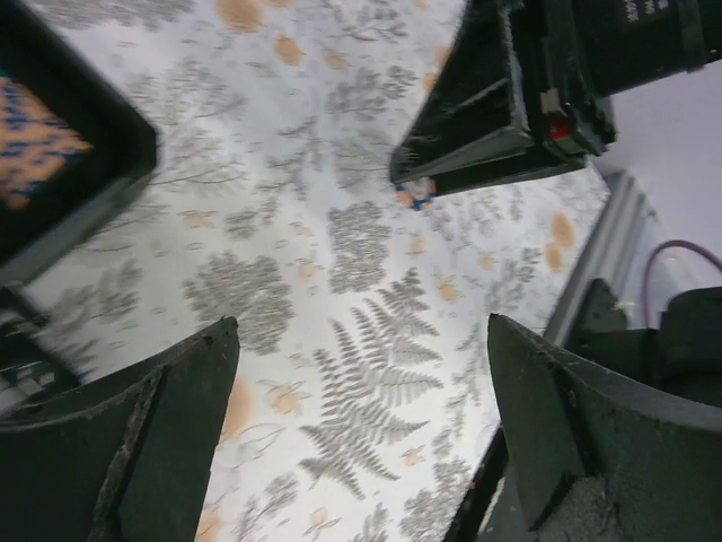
Left or right of the claw is the patterned cloth at column 272, row 223? left
By how much should the gripper move forward to bring its tips level with the patterned cloth at column 272, row 223? Use metres. Just the number. 0.118
